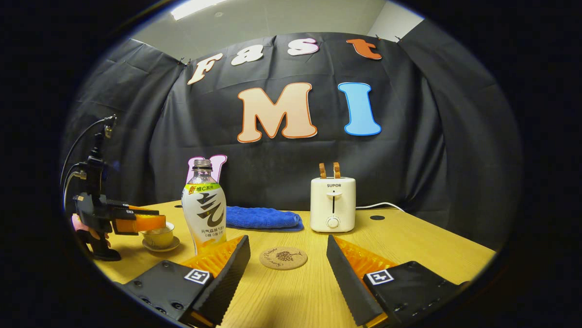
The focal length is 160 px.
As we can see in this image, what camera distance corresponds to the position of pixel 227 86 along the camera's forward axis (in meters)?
0.83

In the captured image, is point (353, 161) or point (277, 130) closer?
point (353, 161)

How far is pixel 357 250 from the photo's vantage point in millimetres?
103

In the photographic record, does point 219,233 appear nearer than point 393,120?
Yes

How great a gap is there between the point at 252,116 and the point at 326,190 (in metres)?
0.59

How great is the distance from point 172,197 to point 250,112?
0.87 metres

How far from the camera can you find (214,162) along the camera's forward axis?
80.3 cm

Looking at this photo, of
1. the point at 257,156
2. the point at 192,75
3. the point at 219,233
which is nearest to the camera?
the point at 219,233

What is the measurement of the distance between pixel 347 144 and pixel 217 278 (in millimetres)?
653

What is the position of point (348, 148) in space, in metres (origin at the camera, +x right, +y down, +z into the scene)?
(0.241, -0.074, 0.622)

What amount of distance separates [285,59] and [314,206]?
35.75 inches

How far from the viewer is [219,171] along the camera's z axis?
0.77 m

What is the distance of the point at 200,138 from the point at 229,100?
0.33m

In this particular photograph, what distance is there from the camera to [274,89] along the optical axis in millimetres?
730

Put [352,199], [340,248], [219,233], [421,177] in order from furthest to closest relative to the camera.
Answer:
[421,177] → [352,199] → [219,233] → [340,248]

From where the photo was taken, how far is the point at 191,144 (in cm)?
87.7

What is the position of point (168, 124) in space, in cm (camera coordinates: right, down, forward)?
(-97.3, -37.4, 90.9)

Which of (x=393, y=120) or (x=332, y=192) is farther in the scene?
(x=393, y=120)

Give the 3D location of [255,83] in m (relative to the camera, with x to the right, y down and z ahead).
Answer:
(-0.203, -0.528, 0.768)

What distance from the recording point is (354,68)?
0.60 m

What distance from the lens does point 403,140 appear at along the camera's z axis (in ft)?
1.75

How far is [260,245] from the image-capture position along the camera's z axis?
1.058ft

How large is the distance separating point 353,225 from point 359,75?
0.74 m
